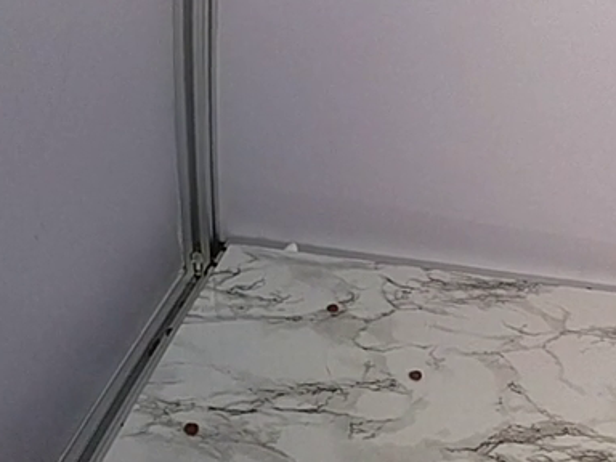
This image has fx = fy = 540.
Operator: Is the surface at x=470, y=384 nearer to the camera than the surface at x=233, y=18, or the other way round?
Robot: the surface at x=470, y=384
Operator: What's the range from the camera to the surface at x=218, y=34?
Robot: 47.1cm
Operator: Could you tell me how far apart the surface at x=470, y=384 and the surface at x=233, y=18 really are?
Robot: 36.5cm
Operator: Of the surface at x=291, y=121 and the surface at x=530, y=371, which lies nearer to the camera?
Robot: the surface at x=530, y=371
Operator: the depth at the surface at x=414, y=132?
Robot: 47.8cm
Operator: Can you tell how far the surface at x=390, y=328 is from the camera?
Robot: 41.0cm
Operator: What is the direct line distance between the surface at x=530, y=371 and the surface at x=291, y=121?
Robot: 30.0cm
